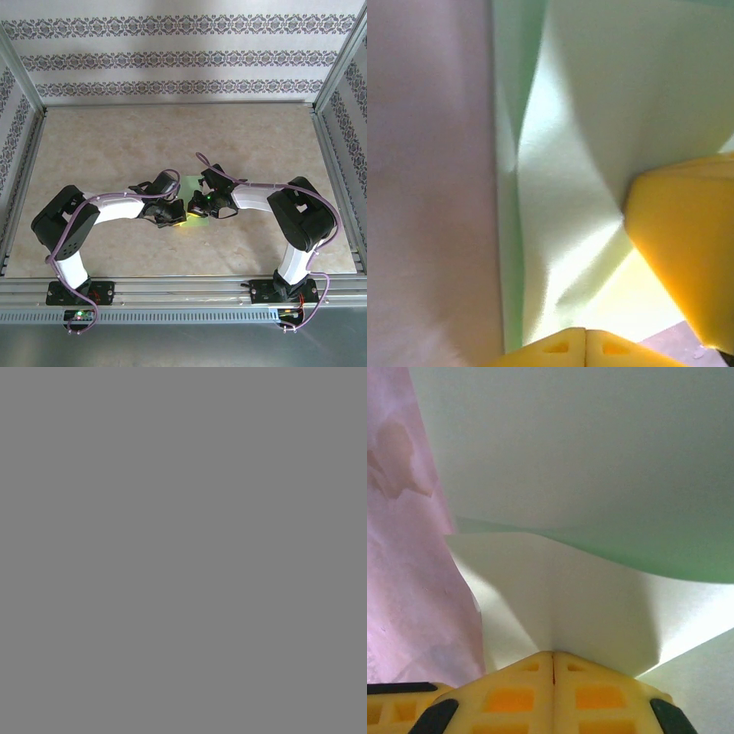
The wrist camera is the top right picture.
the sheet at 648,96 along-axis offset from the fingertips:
19 millimeters
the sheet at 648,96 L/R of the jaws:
right
